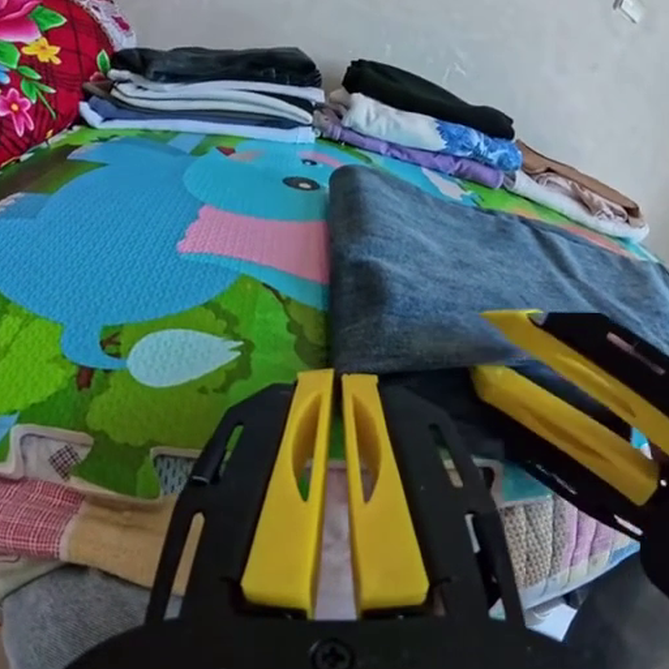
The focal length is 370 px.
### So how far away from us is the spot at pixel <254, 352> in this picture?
Looks like 26.0 centimeters.

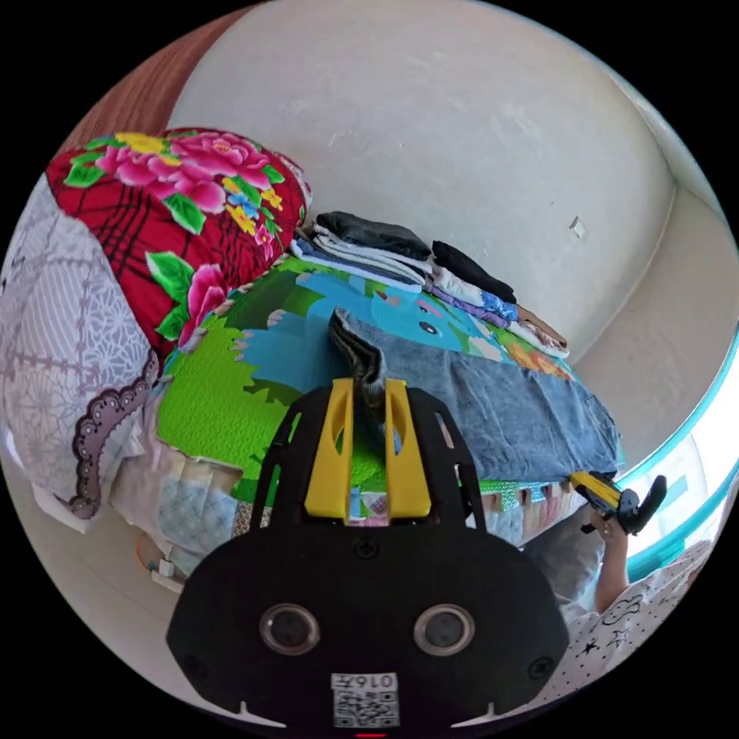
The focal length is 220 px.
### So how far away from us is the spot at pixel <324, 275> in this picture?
Looks like 57.8 centimeters.

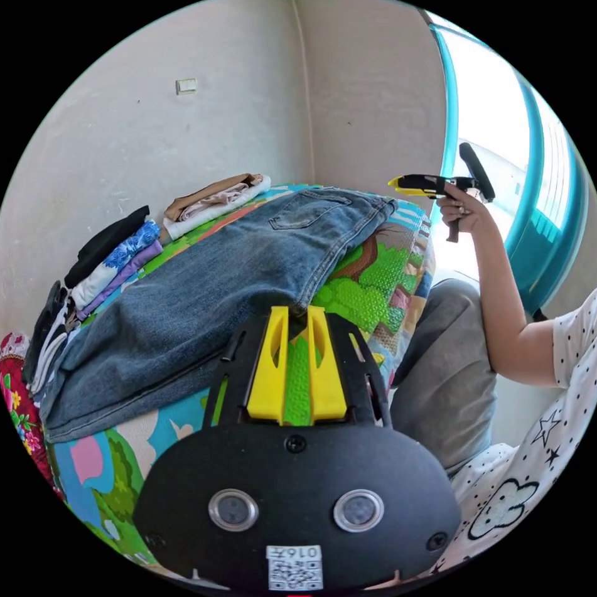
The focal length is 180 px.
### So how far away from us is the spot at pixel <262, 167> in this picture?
Looks like 113.0 centimeters.

